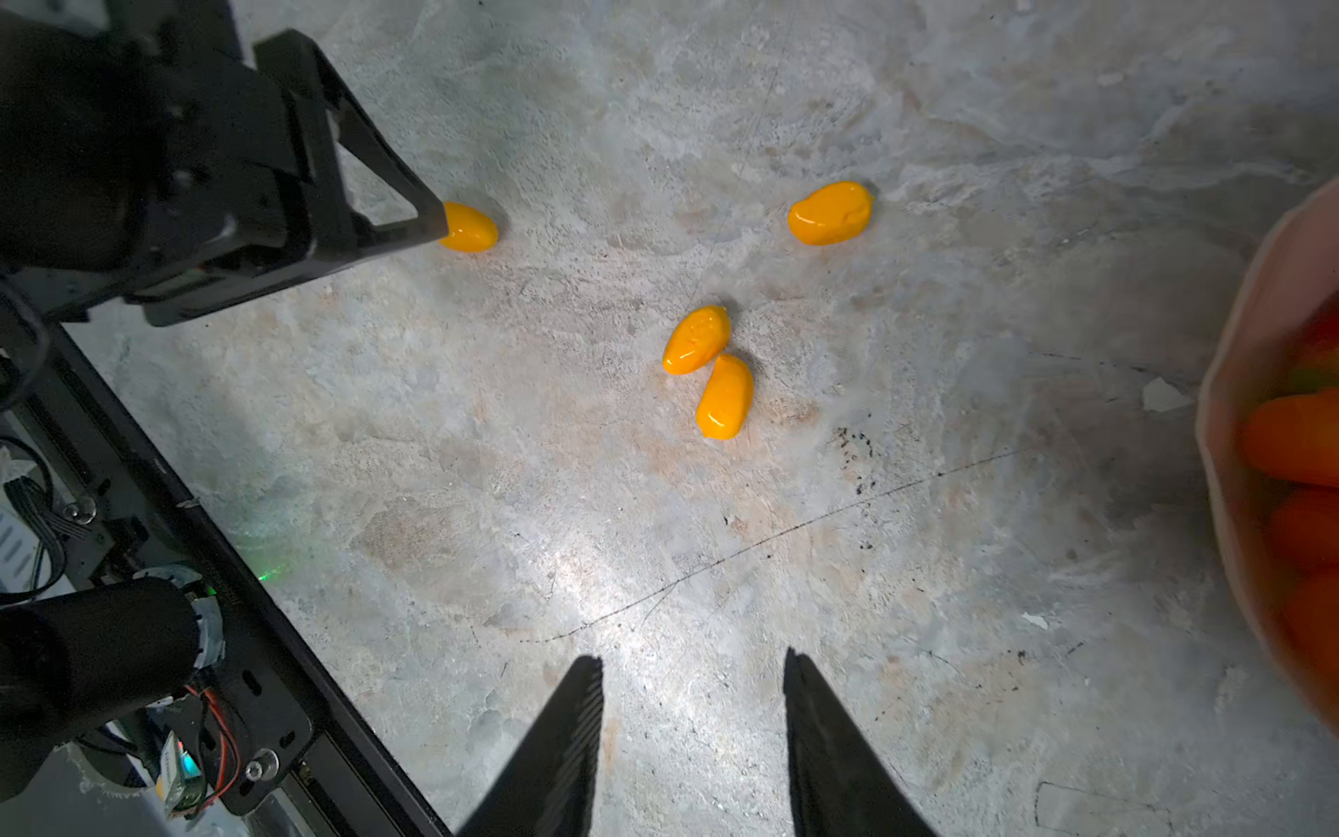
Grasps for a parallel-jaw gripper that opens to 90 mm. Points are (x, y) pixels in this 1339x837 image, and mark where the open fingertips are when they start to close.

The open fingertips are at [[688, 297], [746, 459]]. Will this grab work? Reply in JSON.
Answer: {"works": true}

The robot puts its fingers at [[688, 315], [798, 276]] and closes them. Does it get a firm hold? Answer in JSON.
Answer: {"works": false, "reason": "finger_hits_object"}

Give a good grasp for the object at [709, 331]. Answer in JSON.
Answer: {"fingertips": [[659, 402], [764, 354]]}

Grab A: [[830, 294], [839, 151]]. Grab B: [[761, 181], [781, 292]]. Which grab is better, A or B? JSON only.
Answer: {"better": "A", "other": "slips"}

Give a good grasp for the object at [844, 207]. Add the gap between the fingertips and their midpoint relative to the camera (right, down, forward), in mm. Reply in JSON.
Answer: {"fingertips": [[821, 178], [832, 267]], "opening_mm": 43, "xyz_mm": [69, -88, 235]}

